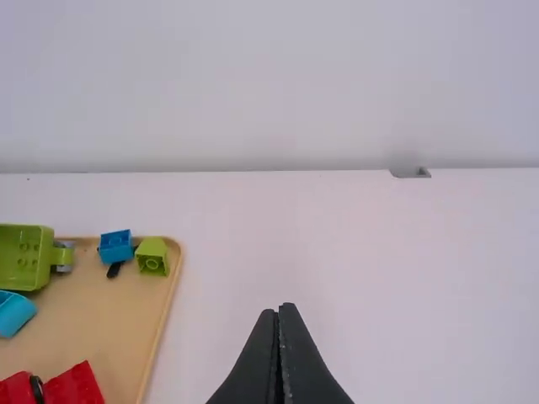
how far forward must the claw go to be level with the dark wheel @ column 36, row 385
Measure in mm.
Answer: 84
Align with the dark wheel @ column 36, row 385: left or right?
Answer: left
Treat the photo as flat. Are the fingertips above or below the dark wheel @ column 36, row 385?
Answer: above
